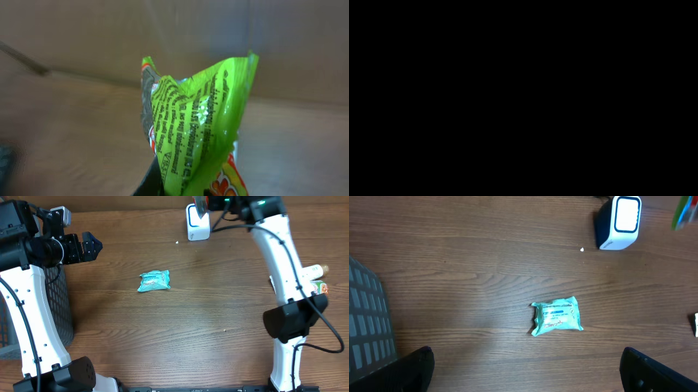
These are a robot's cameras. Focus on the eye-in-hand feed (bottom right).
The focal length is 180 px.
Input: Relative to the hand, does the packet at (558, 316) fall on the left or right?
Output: right
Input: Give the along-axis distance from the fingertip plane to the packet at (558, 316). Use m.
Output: 0.260
